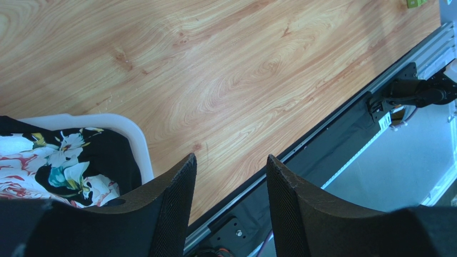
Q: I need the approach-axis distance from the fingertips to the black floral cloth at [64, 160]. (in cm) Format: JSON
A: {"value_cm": 1.7}
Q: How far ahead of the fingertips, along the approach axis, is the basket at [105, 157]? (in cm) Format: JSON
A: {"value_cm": 3.0}
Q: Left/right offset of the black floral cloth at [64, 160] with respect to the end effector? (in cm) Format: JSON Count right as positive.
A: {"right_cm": -13.3}
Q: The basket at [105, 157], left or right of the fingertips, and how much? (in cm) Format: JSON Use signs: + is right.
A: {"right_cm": -11.1}
